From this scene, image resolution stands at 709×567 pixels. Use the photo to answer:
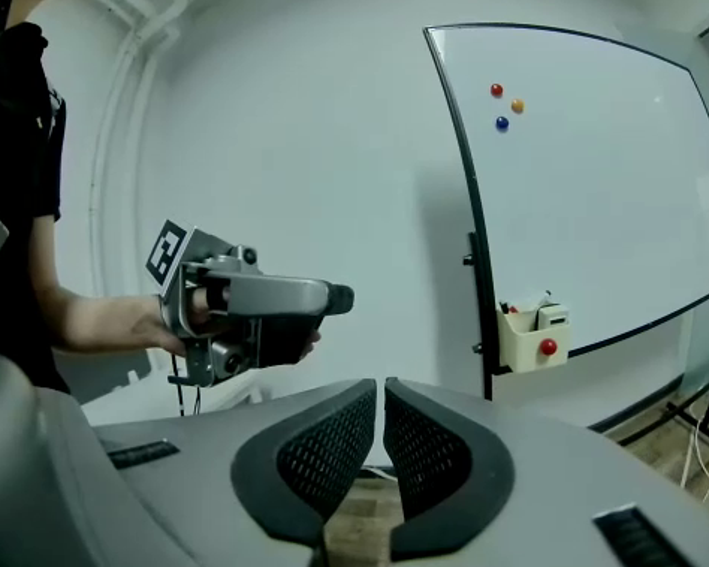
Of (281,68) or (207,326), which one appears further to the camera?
(281,68)

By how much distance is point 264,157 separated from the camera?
87.0 centimetres

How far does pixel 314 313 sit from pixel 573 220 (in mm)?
556

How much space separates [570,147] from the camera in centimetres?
31.5

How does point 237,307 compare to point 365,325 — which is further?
point 365,325

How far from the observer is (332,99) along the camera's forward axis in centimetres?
78.3

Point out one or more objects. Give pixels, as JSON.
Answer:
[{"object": "board", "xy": [606, 183]}]

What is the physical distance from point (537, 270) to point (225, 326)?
542mm

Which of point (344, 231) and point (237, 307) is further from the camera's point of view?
point (344, 231)

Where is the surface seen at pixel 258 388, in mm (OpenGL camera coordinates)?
(-379, -407, -827)

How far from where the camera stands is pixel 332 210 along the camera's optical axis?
0.840 meters

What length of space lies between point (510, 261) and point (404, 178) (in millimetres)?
529

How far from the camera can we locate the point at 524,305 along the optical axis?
0.405 meters

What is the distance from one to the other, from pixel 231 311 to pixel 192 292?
0.160 feet

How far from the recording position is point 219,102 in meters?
0.889

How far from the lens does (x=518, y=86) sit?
319 mm

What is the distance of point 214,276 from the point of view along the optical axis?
0.553ft

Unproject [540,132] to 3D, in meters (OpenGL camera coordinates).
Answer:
(0.400, 0.328, -0.330)
